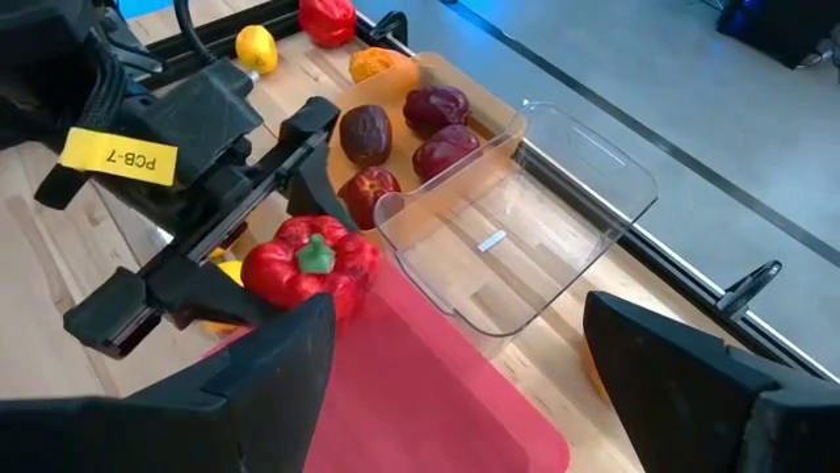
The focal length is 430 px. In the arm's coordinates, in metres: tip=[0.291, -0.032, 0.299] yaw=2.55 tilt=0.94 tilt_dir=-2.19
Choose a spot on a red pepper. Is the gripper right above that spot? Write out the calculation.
Red pepper: at (319, 258)
Going straight down, the gripper lands at: (429, 457)
Gap right in the picture ≈ -0.067 m
Gap up in the picture ≈ 0.074 m
Picture right, in the arm's axes = (cos(yaw), sin(yaw)) = (cos(2.55), sin(2.55)) = (-0.830, 0.558)
Picture up, in the arm's axes = (-sin(yaw), cos(yaw)) = (-0.558, -0.830)
Move = gap right × picture right + gap up × picture up = -0.067 × (-0.830, 0.558) + 0.074 × (-0.558, -0.830) = (0.014, -0.099) m
Goal = tip + move = (0.291, -0.032) + (0.014, -0.099) = (0.305, -0.131) m
Distance to move = √(0.014² + (-0.099)²) = 0.100 m
Lined up (within 0.02 m)? 0.100 ≥ 0.02, so no
